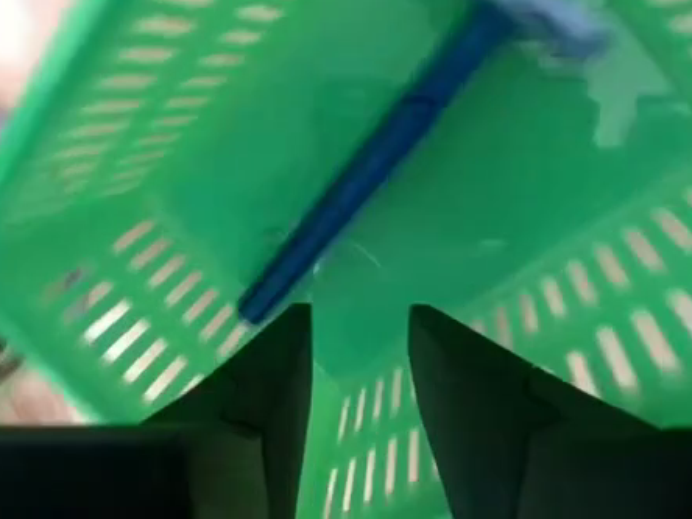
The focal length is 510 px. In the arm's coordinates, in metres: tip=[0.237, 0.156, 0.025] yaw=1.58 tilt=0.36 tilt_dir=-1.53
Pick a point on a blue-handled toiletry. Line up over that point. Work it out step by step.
Blue-handled toiletry: at (376, 161)
Where the gripper would land: (394, 278)
Offset right in the picture ~ -0.004 m
Offset up in the picture ~ 0.034 m
Picture right, in the arm's axes = (cos(yaw), sin(yaw)) = (cos(1.58), sin(1.58)) = (-0.009, 1.000)
Picture up, in the arm's axes = (-sin(yaw), cos(yaw)) = (-1.000, -0.009)
Move = offset right * picture right + offset up * picture up = -0.004 * (-0.009, 1.000) + 0.034 * (-1.000, -0.009) = (-0.034, -0.004) m
New position = tip + move = (0.237, 0.156) + (-0.034, -0.004) = (0.203, 0.152) m
Distance to move = sqrt((-0.034)**2 + (-0.004)**2) = 0.034 m
Already lined up (within 0.02 m)? 0.034 >= 0.02, so no
